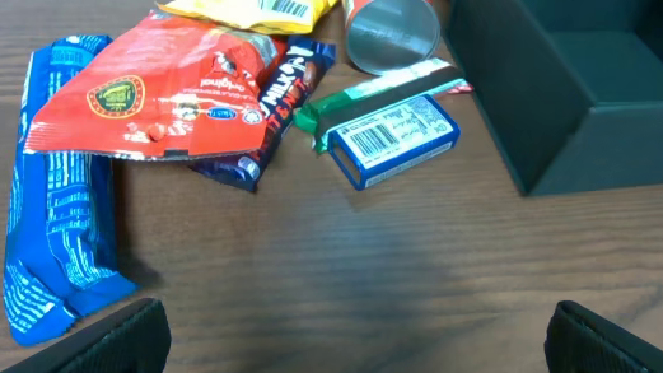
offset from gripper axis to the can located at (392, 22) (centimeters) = right 3, then up 4
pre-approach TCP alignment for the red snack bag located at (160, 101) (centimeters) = left 10, then up 1
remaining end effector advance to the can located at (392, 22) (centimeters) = 23
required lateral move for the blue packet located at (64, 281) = left
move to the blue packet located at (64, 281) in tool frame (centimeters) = left 12, then down 5, then forward 7
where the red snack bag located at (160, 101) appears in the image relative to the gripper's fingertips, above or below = above
